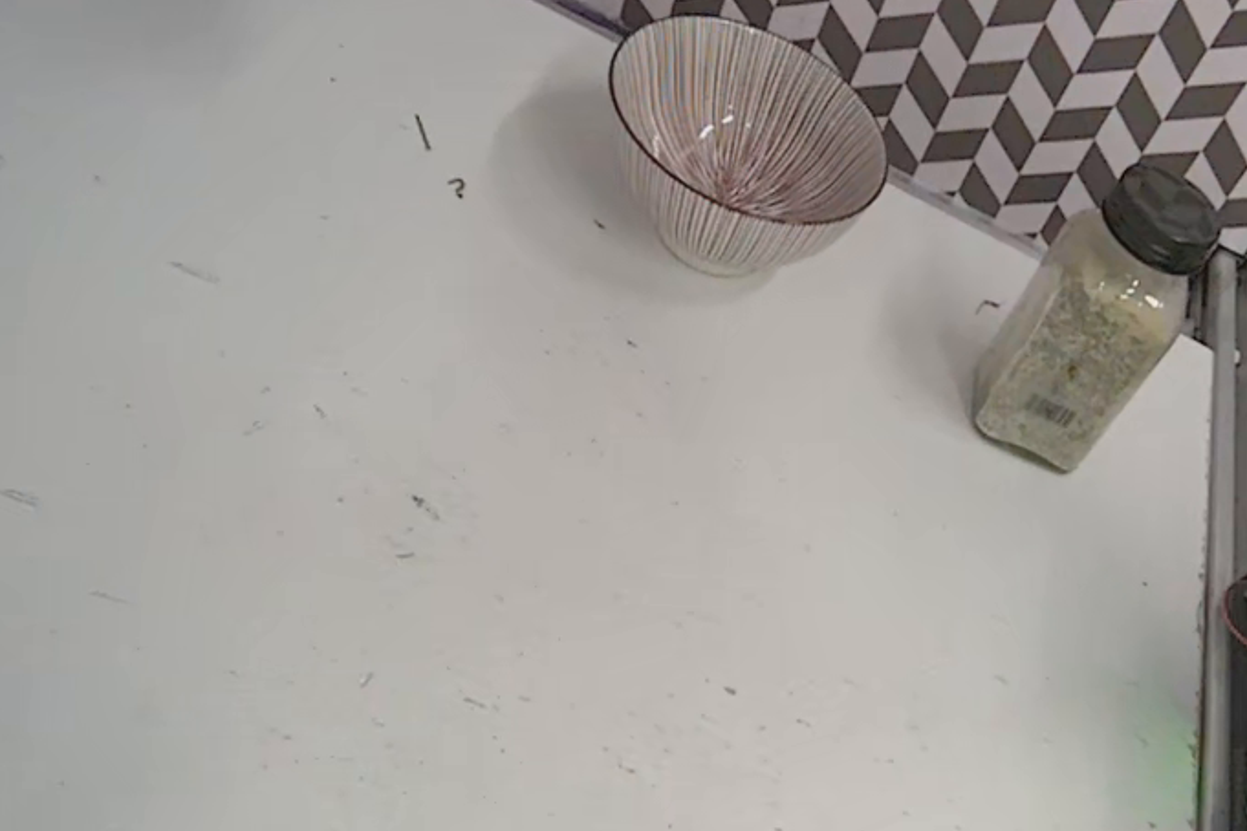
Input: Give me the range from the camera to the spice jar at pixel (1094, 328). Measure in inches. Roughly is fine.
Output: It's 19 in away.
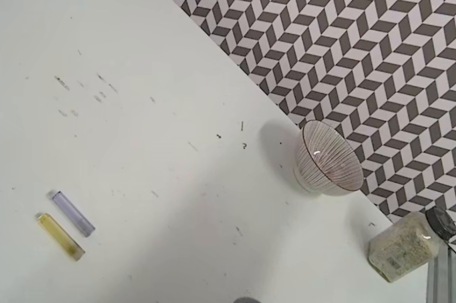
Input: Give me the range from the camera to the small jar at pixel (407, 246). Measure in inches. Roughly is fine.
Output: It's 24 in away.
